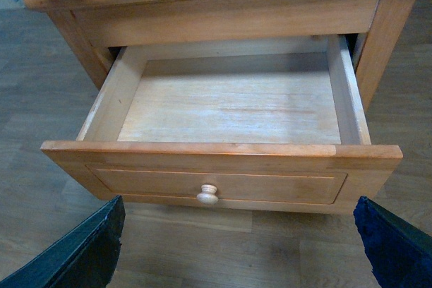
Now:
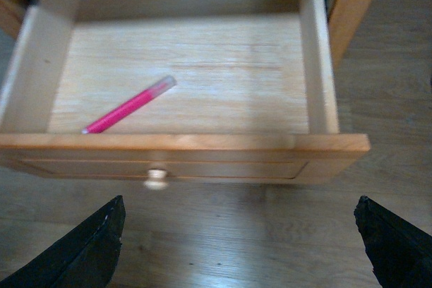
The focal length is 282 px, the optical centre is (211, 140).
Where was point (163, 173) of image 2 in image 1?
[214, 188]
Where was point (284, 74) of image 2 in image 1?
[318, 117]
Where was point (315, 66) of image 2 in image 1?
[346, 105]
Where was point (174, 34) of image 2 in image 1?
[222, 85]
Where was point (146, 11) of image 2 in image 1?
[200, 69]
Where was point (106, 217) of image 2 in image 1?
on the gripper
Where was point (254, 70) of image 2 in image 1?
[292, 113]
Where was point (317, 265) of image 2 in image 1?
out of view
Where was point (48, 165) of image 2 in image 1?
[114, 178]
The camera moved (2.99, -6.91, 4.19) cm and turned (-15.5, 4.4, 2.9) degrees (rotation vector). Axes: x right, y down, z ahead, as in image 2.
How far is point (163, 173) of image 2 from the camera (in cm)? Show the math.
In image 1: (214, 188)
Lens distortion: small
Corrected for the turn = (214, 188) rotated by (15.5, -4.4, -2.9) degrees = (193, 112)
Disparity in y = 112 - 173 = -61 px
Pixels from centre = 112 - 140 = -28 px
Depth = (focal length × move down - pixels from centre × move ahead) / disparity = (282 × (-6.91) - (-28) × 4.19) / (-61) = (-1948.62 - (-117.32)) / (-61) = -1831.3 / (-61) = 30.0 cm
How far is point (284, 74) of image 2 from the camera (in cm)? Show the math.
In image 1: (318, 117)
Lens distortion: small
Corrected for the turn = (318, 117) rotated by (15.5, -4.4, -2.9) degrees = (296, 33)
Disparity in y = 33 - 74 = -41 px
Pixels from centre = 33 - 140 = -107 px
Depth = (focal length × move down - pixels from centre × move ahead) / disparity = (282 × (-6.91) - (-107) × 4.19) / (-41) = (-1948.62 - (-448.33)) / (-41) = -1500.29 / (-41) = 36.6 cm
